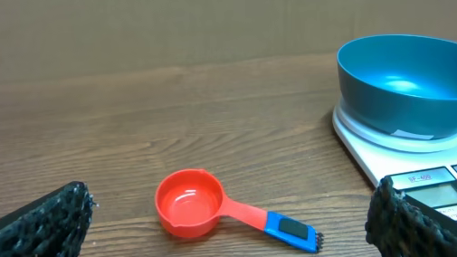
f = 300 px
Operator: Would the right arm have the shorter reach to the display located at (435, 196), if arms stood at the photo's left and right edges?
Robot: yes
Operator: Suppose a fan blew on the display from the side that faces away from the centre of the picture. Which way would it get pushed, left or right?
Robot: left
